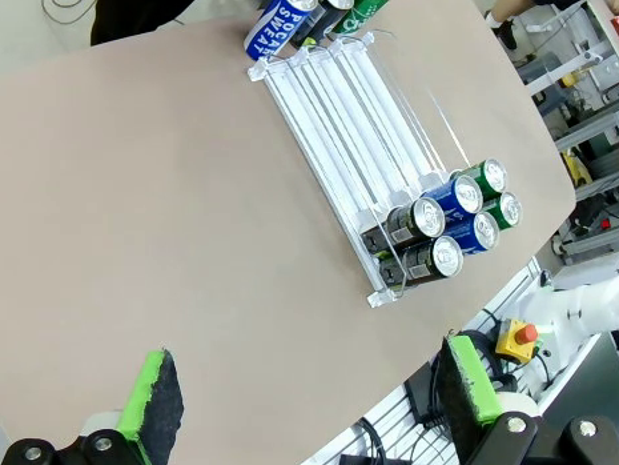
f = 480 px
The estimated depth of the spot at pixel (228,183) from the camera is 60.4 centimetres.
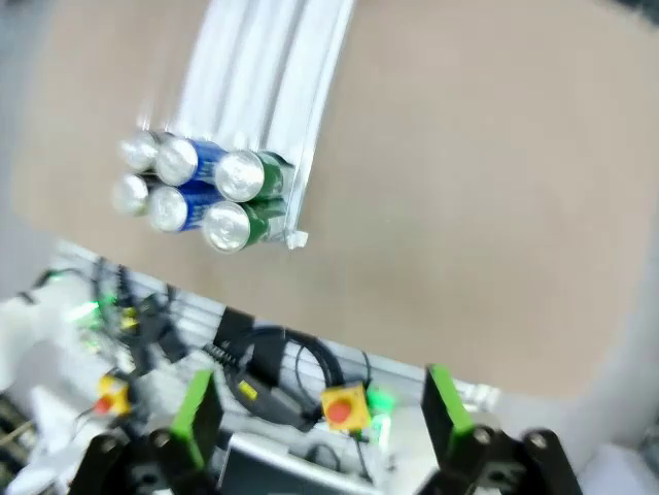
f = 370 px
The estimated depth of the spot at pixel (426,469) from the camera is 48.4 centimetres.
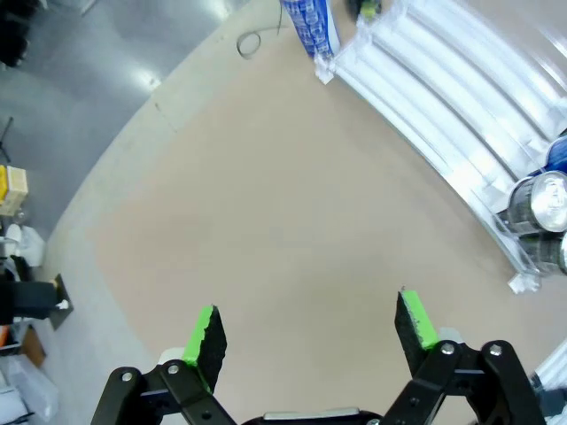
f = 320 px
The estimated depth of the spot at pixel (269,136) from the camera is 41.8 centimetres.
